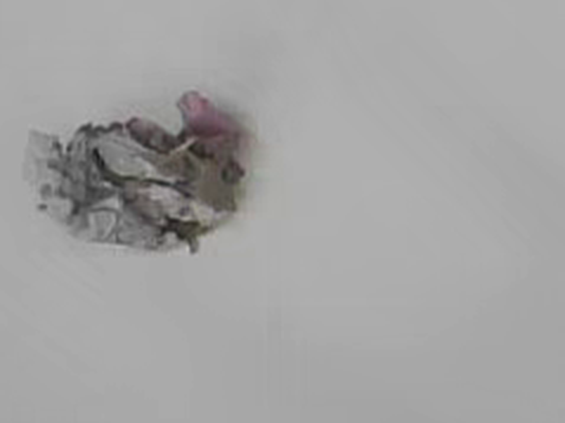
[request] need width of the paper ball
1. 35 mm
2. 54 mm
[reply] 1
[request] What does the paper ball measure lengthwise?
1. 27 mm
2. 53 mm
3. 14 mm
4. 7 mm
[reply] 2
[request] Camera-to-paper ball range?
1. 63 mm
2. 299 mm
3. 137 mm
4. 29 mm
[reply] 2
